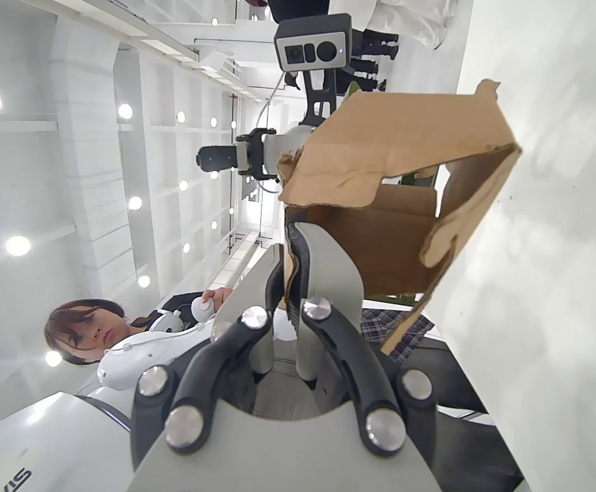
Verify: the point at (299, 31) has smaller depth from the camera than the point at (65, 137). Yes
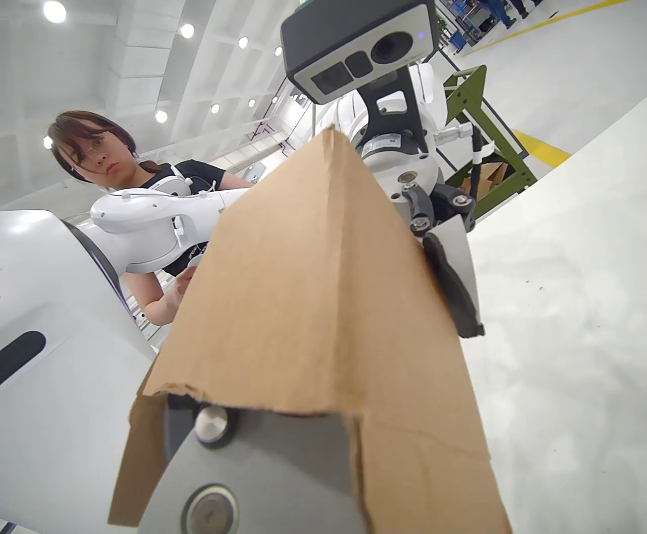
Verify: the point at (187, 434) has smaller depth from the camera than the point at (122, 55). Yes
